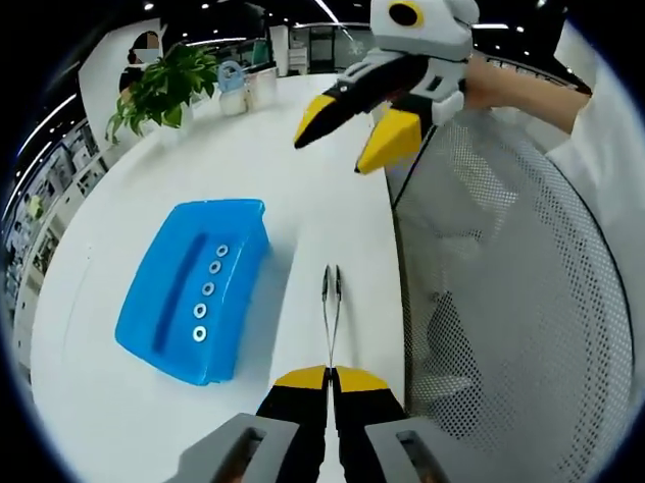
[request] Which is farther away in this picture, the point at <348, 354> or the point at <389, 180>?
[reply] point at <389, 180>
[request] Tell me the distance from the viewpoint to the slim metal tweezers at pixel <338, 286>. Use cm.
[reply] 19.5
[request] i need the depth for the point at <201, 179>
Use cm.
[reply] 34.0
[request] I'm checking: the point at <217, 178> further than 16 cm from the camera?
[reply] Yes.
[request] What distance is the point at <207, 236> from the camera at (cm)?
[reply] 23.7
